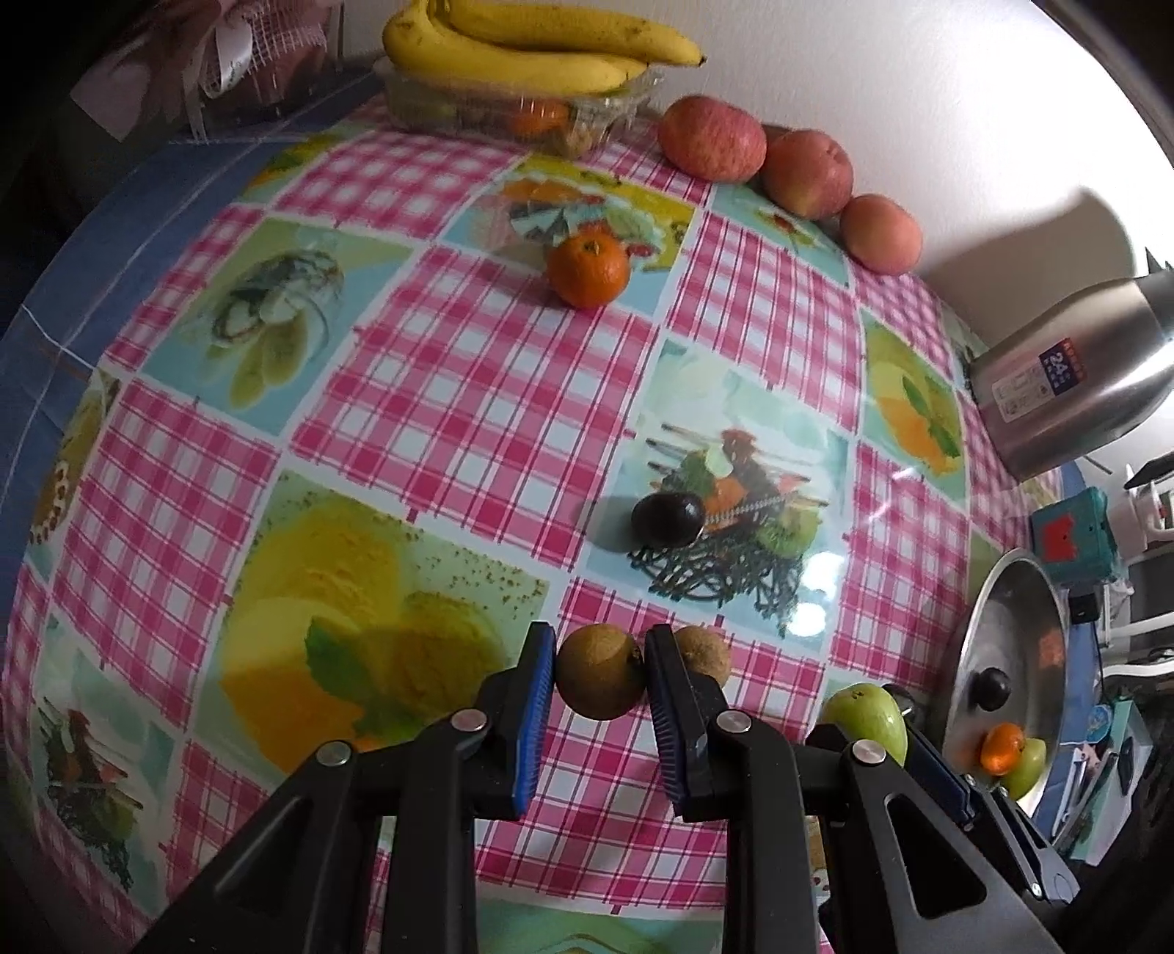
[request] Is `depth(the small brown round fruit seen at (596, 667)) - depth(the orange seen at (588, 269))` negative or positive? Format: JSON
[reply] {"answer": "negative"}
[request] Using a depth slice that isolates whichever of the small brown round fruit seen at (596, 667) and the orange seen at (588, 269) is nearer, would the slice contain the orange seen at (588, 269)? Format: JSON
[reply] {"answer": "no"}
